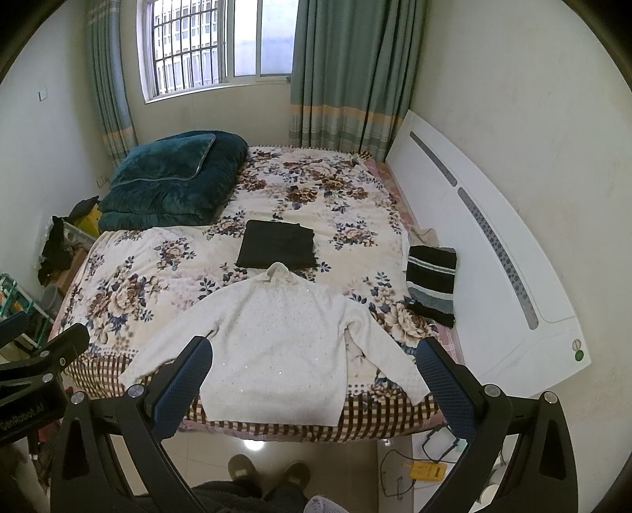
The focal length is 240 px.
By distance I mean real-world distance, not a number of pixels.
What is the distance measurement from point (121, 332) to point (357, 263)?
993 millimetres

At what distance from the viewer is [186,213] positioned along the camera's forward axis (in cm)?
103.7

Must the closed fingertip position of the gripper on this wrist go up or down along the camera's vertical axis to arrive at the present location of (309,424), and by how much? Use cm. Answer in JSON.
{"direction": "down", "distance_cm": 41.7}

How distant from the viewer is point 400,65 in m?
1.211

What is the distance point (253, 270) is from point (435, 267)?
72.5 cm

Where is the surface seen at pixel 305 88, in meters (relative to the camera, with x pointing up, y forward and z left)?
(1.279, 1.400, 0.069)

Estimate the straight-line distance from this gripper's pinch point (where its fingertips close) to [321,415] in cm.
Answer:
62.5

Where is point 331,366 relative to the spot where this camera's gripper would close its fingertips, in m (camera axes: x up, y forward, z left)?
(-0.262, 0.576, -0.049)

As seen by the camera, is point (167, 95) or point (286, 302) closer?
point (286, 302)

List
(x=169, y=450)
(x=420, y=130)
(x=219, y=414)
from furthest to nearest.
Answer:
(x=420, y=130)
(x=169, y=450)
(x=219, y=414)

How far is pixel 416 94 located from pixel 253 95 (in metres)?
1.213

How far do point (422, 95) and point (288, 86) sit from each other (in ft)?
3.174

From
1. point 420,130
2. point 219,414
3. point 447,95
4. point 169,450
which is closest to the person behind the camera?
point 219,414

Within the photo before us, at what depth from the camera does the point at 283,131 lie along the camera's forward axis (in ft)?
5.694

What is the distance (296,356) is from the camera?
0.718 meters

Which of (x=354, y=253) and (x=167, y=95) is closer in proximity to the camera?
(x=354, y=253)

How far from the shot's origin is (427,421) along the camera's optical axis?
62.0cm

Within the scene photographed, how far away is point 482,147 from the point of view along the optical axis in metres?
0.783

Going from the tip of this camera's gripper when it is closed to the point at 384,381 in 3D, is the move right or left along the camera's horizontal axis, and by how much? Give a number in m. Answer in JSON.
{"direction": "right", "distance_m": 0.217}

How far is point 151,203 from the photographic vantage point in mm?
1027

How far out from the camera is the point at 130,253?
3.065ft

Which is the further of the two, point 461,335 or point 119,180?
point 119,180

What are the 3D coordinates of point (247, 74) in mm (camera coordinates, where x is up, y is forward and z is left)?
(1561, 1459, 548)

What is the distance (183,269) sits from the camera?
0.909 meters

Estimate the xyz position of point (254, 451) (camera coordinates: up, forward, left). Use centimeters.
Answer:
(-83.5, 86.4, 28.0)

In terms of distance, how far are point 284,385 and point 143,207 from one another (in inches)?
43.81

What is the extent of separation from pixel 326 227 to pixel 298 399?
0.742 meters
